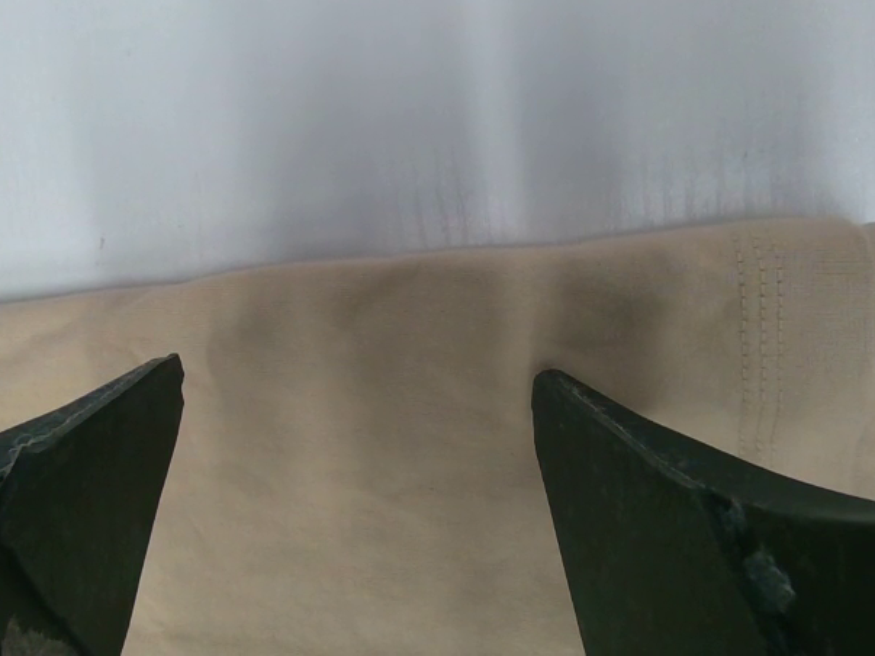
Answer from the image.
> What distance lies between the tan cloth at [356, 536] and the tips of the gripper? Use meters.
0.059
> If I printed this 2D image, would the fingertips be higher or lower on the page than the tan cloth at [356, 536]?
higher
